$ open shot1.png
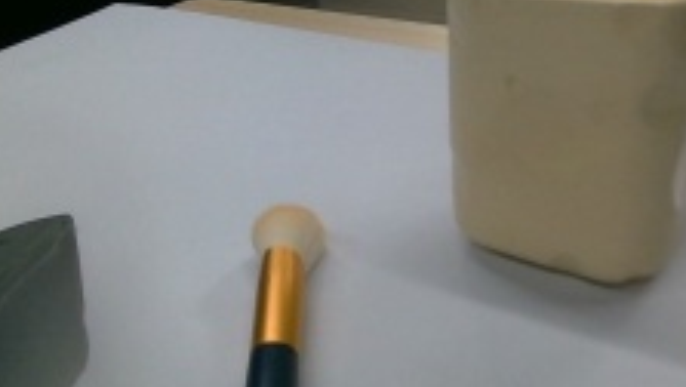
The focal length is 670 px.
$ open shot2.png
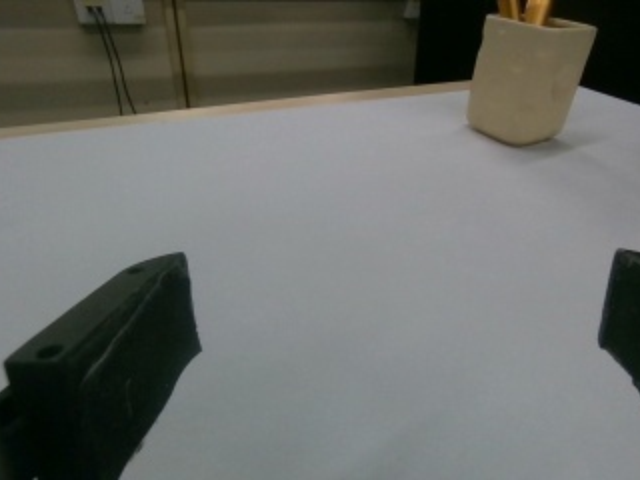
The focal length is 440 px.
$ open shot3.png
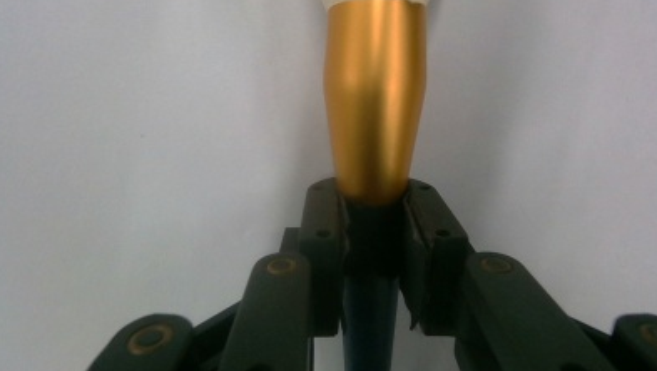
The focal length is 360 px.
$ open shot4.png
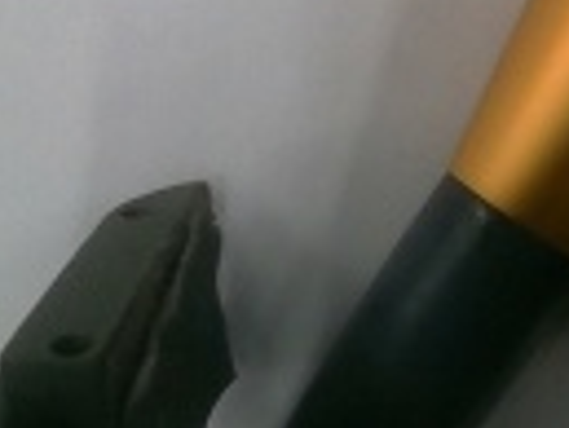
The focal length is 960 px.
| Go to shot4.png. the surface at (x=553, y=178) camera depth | 8.3 centimeters |
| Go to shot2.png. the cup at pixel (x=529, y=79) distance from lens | 37.6 centimeters |
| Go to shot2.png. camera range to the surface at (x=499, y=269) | 25.5 centimeters |
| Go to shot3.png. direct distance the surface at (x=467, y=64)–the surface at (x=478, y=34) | 1.0 centimeters |
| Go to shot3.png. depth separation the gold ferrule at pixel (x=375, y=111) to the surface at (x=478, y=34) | 3.5 centimeters |
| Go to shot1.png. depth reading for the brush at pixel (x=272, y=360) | 21.3 centimeters |
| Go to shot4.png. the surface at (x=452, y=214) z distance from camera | 8.7 centimeters |
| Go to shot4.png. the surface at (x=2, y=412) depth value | 6.7 centimeters |
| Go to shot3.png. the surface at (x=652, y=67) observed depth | 11.5 centimeters |
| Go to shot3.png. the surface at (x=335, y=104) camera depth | 8.0 centimeters |
